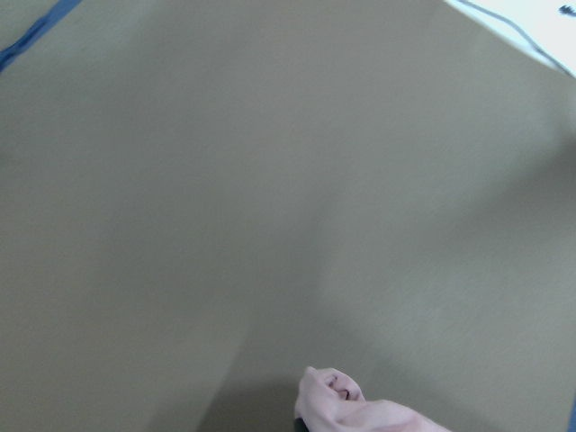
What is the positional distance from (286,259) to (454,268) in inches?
4.19

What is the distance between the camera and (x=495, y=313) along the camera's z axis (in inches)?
10.04

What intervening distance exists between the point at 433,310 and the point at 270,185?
12.2cm

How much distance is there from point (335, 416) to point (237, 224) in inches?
4.47

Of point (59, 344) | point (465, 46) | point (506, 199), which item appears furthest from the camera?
point (465, 46)

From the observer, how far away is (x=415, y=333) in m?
0.241

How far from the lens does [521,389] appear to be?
0.243m

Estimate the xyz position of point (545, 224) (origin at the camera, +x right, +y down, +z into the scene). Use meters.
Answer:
(0.175, 0.004, 0.284)

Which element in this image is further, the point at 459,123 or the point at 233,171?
the point at 459,123

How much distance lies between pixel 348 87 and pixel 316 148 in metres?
0.055

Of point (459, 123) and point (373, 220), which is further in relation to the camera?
point (459, 123)

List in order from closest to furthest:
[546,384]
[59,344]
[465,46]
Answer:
1. [59,344]
2. [546,384]
3. [465,46]

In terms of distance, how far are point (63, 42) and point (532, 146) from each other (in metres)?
0.323

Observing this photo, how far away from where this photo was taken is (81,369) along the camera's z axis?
7.91 inches

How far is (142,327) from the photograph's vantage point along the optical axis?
0.697 ft

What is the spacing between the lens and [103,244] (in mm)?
221

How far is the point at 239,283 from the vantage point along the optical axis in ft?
0.754

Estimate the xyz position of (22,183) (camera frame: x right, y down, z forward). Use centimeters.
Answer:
(-14.2, -1.9, 22.3)

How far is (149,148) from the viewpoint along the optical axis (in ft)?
0.801

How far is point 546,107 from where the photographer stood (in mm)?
319

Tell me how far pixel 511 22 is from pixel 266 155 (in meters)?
0.419

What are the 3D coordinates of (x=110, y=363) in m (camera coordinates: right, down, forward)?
(-0.087, 0.071, 0.204)
